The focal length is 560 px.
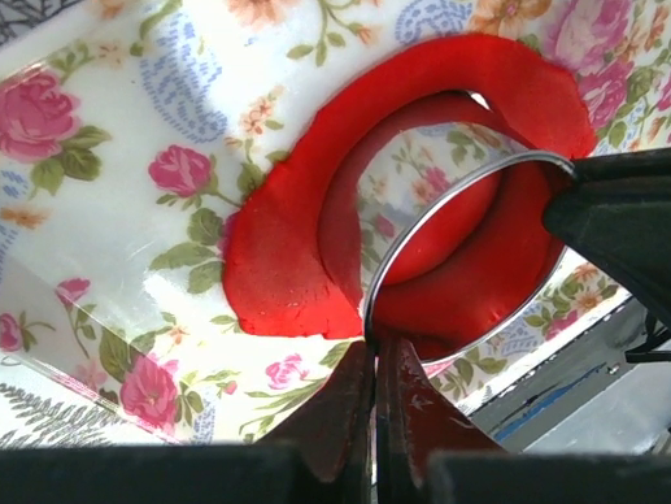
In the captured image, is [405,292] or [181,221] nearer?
[181,221]

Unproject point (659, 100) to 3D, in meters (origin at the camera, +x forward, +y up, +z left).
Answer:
(0.191, 0.054, -0.117)

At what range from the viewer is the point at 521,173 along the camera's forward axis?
0.153m

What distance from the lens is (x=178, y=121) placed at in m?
0.118

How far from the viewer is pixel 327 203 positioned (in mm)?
148

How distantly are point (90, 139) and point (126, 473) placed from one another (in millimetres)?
94

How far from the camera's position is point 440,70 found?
13.8 cm

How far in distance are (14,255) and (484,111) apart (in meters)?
0.115

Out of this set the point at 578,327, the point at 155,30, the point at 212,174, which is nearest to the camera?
the point at 155,30

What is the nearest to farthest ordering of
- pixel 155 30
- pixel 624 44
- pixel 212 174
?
pixel 155 30, pixel 212 174, pixel 624 44

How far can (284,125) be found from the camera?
0.130 m

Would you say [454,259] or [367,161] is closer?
[367,161]

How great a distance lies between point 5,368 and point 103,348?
0.022m

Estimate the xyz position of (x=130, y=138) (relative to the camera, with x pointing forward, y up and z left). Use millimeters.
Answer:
(117, 22, 40)

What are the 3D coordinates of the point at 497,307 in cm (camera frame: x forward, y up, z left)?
(16.6, -1.7, -5.0)

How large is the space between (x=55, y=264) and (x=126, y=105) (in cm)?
4.1

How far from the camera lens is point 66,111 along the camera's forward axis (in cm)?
10.8

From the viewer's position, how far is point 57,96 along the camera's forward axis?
0.347 ft

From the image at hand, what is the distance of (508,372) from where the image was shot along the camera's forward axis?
29.2cm

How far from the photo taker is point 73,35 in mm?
100

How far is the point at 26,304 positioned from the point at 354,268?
74 millimetres

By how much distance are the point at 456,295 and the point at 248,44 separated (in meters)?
0.094

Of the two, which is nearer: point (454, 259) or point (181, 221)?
point (181, 221)
